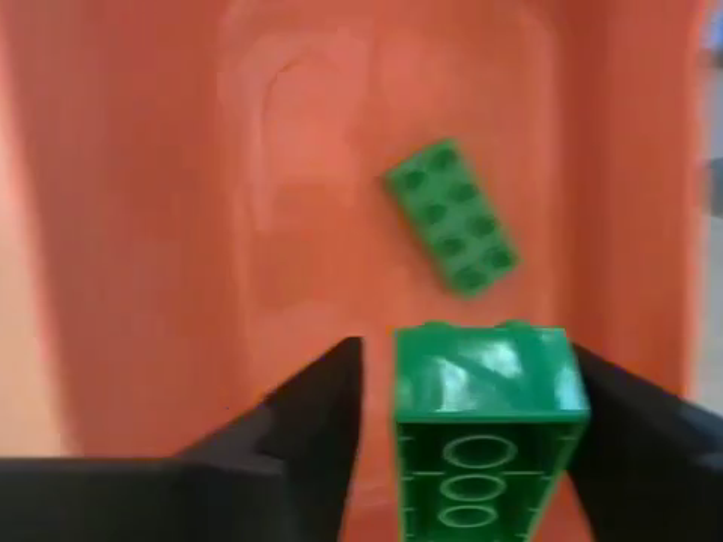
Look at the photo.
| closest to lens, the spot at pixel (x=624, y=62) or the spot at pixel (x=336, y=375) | spot at pixel (x=336, y=375) |
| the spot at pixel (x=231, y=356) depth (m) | 0.220 |
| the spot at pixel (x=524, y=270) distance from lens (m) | 0.233 |
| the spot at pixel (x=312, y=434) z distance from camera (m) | 0.065 |
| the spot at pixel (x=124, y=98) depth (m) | 0.145 |
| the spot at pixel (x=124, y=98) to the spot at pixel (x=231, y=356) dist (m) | 0.115 |
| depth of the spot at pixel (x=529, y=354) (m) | 0.082 |
